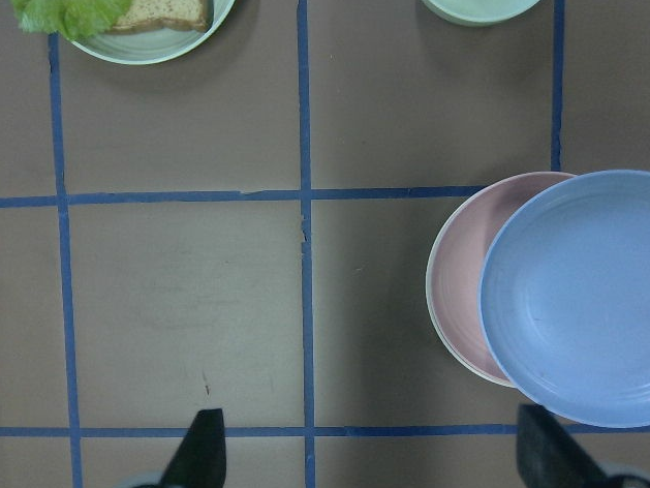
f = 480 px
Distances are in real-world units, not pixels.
* **direct distance the spot at <427, 132>–the spot at <222, 72>:** 21 centimetres.
* **the spot at <23, 17> observed depth:** 44 centimetres.
* **spatial distance the spot at <23, 17> to the spot at <419, 182>:** 39 centimetres.
* **spatial distance the spot at <524, 233> to the spot at <350, 124>:** 19 centimetres.
* **camera range to the spot at <222, 72>:** 47 centimetres.
* **distance camera to the spot at <427, 132>:** 46 centimetres.
